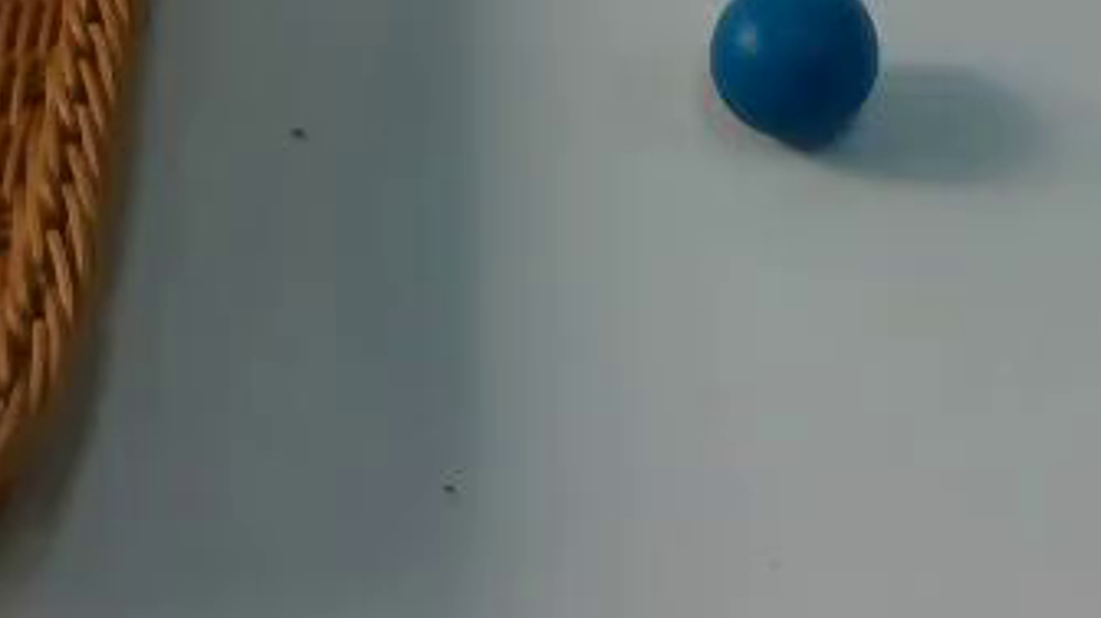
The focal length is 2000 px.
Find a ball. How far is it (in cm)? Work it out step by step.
Position in the image: (796, 54)
Endpoints: (718, 16), (871, 93)
Span in the image = √((871 - 718)² + (93 - 16)²) = 171 px
True span ≈ 4.4 cm
Depth = focal length · true span / span in the image = 2000 · 4.4 / 171 = 51.5 cm
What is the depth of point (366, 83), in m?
0.54
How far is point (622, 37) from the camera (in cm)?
55.6
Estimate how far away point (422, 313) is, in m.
0.49
